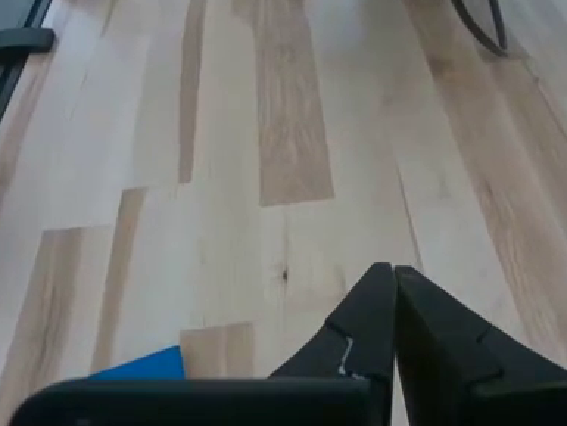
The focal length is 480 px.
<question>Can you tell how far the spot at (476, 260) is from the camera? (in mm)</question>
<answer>approximately 260 mm</answer>
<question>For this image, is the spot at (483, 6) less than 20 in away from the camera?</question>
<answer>yes</answer>
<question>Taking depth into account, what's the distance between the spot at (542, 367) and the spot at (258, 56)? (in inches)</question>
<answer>approximately 14 in</answer>
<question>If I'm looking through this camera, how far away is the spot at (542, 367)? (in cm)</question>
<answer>approximately 6 cm</answer>
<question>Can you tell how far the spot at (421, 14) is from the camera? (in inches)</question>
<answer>approximately 16 in</answer>
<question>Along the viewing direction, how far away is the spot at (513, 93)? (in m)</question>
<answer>approximately 0.33 m</answer>
